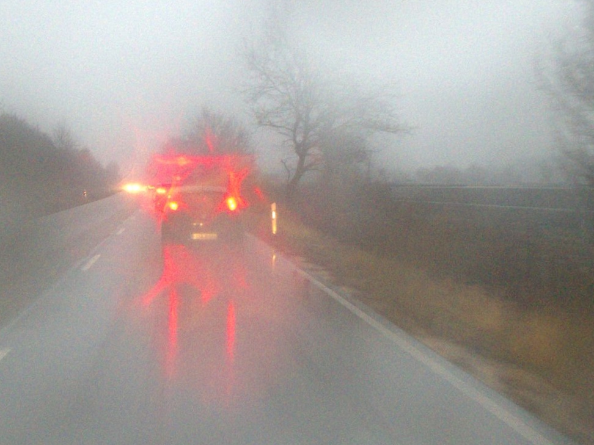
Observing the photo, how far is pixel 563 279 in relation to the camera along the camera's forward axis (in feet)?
67.1

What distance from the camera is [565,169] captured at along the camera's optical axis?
17793 mm

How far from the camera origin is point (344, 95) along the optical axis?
5156cm

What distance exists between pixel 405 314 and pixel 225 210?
280 inches

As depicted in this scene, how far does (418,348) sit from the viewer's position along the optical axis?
9.67m

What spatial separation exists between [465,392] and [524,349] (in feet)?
6.83

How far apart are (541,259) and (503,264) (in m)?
0.99

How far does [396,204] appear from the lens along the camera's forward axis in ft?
95.7

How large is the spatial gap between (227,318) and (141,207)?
29.0 metres

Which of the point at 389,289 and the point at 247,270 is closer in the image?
the point at 389,289

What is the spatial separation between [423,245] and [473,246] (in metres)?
1.79

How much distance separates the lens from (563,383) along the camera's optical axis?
27.3ft

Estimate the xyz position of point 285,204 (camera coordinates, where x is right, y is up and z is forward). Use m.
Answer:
(-0.34, 0.52, 29.18)

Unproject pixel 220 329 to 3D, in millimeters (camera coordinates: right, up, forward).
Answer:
(-1445, -1926, 18639)

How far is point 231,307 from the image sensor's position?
1869cm

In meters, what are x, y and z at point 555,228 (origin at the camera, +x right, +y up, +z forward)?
(5.33, -0.11, 21.02)

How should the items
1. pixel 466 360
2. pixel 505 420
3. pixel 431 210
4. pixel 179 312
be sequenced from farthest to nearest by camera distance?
pixel 431 210 → pixel 179 312 → pixel 466 360 → pixel 505 420

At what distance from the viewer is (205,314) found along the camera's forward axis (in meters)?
18.6

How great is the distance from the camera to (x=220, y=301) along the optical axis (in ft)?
61.0

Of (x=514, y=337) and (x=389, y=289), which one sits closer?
(x=514, y=337)

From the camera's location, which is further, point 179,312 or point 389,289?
point 179,312

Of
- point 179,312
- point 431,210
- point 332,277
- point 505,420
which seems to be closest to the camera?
point 505,420

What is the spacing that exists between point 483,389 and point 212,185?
1169 centimetres
